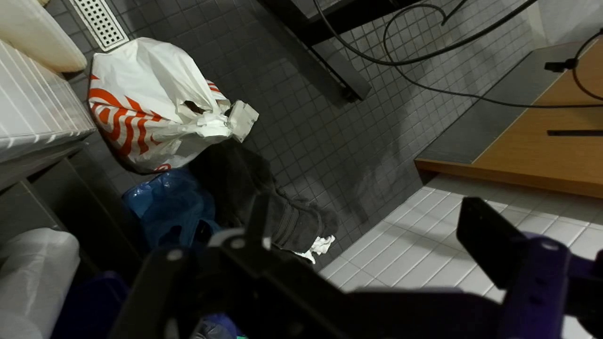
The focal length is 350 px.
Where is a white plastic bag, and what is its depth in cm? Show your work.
Pixel: (147, 78)
Endpoints: (120, 155), (195, 65)
Size in the image = √((195 - 120)² + (155 - 65)²) = 117 px
Actual size ≈ 29.5 cm
Distance = focal length · actual size / size in the image = 350 · 29.5 / 117 = 88.2 cm
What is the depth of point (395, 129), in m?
1.465
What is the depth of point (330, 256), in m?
1.403
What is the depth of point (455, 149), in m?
1.519
